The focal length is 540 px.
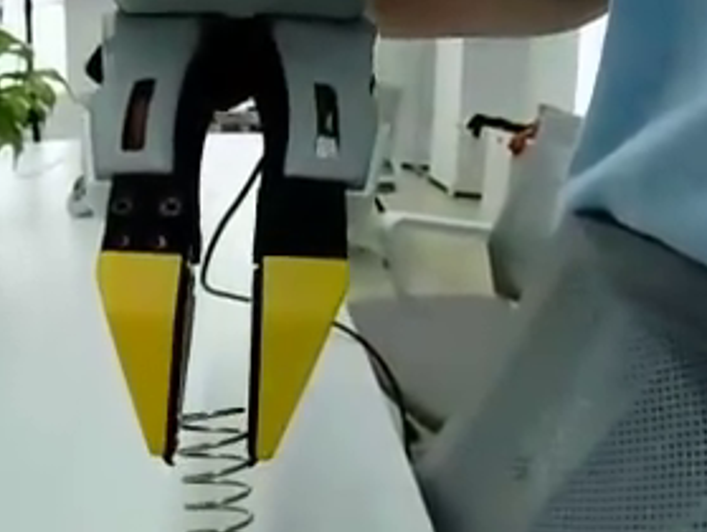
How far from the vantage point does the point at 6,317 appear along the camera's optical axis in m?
0.403

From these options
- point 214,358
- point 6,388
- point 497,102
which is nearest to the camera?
point 6,388

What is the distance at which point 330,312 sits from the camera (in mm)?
120

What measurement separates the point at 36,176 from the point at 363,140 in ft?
3.846

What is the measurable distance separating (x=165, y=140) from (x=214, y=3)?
0.049 m

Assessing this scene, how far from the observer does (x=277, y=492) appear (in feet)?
0.841

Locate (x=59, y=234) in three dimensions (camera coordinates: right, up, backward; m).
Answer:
(-0.389, 0.052, -0.637)

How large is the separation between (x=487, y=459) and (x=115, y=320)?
22.0 cm

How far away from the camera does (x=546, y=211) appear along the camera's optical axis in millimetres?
1140

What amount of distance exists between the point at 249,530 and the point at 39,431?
0.491 ft

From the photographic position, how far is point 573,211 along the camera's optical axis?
255 mm

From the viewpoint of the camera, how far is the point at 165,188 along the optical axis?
0.124 metres

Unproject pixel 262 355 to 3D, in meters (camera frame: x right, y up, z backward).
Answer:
(-0.020, -0.019, -0.113)

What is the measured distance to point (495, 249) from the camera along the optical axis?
4.202ft

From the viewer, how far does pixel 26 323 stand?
396mm

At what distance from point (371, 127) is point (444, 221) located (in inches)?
46.91

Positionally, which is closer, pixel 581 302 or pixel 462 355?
pixel 581 302

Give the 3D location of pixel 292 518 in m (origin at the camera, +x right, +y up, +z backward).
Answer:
(-0.027, -0.124, -0.241)

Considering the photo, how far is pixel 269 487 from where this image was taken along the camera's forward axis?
0.260 m

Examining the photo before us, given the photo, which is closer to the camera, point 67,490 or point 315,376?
point 67,490

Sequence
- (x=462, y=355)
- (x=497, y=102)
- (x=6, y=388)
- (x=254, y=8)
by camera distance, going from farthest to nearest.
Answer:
(x=497, y=102), (x=462, y=355), (x=6, y=388), (x=254, y=8)

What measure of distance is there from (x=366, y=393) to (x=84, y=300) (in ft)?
0.917

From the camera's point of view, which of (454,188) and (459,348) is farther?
(454,188)
